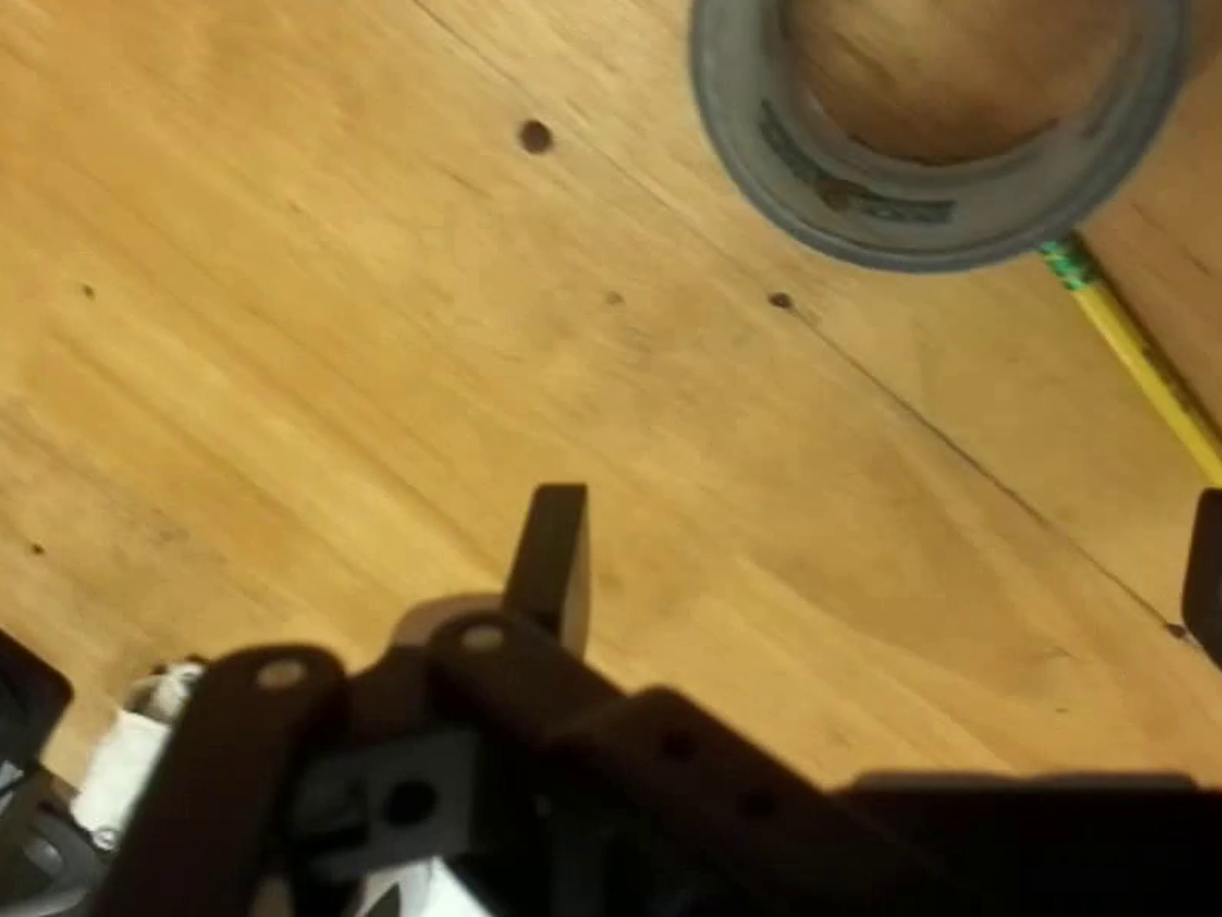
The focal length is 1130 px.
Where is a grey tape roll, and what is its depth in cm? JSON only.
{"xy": [903, 215], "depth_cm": 23.7}
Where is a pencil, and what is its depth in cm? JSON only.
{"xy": [1101, 300], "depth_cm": 26.4}
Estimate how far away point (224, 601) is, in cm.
43.7
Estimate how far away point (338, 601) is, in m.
0.42
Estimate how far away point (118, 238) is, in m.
0.36
